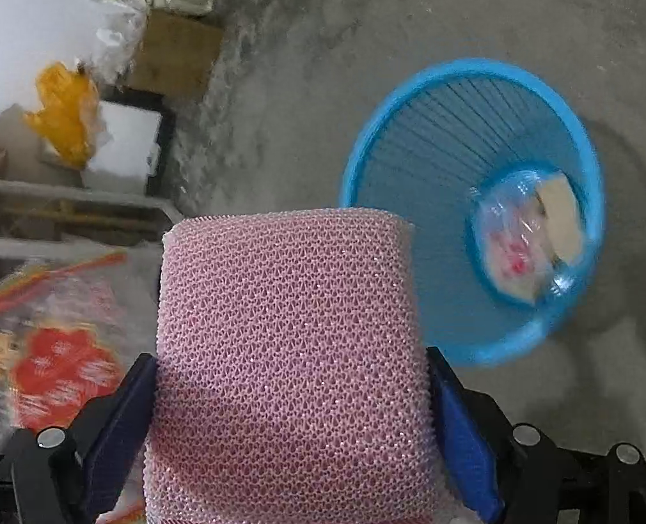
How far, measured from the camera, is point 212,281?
111 millimetres

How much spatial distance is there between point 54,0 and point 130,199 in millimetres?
1247

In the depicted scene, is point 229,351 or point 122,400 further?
point 229,351

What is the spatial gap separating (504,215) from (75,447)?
0.48 m

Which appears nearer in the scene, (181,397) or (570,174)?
(181,397)

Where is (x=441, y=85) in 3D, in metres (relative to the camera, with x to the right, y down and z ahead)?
(0.110, -0.159, 0.322)

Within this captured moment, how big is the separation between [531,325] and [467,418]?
0.21 meters

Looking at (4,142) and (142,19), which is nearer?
(142,19)

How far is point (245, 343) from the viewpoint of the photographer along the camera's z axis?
104mm

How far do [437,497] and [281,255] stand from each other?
0.08 meters

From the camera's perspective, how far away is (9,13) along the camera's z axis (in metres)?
1.18

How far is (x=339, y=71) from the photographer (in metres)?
0.74

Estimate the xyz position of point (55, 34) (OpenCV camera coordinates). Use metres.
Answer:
(-1.307, -1.153, 1.396)

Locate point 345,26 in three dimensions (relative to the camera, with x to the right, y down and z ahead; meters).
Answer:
(0.057, -0.497, 0.729)

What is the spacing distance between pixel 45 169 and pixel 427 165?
6.630 feet

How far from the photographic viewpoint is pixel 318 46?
795 mm

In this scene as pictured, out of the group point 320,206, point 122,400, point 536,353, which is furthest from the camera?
point 320,206

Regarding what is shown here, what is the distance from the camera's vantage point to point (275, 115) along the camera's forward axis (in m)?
0.91

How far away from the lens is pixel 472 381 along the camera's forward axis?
1.660 feet

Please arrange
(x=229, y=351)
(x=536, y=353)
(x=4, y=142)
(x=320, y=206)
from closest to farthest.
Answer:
(x=229, y=351)
(x=536, y=353)
(x=320, y=206)
(x=4, y=142)

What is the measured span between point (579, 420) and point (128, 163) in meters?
1.64

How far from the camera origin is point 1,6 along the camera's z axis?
113.5 cm

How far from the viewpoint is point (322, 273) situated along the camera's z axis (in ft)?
0.36
